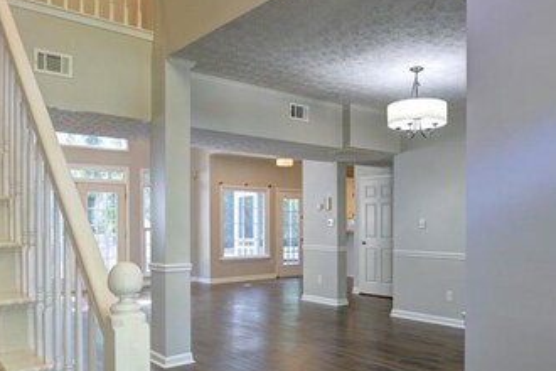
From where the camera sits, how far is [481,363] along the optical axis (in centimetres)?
197

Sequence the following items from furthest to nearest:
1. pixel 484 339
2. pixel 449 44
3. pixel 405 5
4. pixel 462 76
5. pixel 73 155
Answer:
pixel 73 155, pixel 462 76, pixel 449 44, pixel 405 5, pixel 484 339

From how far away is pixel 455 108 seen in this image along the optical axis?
6047mm

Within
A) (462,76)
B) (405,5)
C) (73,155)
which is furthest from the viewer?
(73,155)

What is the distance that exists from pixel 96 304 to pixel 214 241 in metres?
9.41

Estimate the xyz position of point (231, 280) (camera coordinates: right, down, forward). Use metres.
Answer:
(-0.96, 2.05, 10.55)

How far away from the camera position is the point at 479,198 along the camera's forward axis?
2031 millimetres

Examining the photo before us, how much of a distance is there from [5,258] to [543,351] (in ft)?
6.98

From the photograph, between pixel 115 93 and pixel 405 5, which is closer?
pixel 405 5

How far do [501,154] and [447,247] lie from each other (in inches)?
175

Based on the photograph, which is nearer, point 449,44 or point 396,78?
point 449,44

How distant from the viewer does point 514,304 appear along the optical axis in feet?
6.21

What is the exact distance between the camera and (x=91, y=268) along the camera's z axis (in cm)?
126

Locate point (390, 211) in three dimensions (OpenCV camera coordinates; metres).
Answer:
(1.84, 0.44, 8.03)

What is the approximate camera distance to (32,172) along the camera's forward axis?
182 cm

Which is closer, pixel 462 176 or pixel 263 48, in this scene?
pixel 263 48

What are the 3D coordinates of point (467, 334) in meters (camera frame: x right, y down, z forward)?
(0.81, 0.64, 2.04)

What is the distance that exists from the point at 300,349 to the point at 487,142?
3.35 meters

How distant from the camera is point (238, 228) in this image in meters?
11.0

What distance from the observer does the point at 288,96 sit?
5635mm

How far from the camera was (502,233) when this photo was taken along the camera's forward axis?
195 centimetres

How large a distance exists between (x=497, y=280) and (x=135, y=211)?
27.8 feet

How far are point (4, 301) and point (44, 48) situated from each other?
2.71m
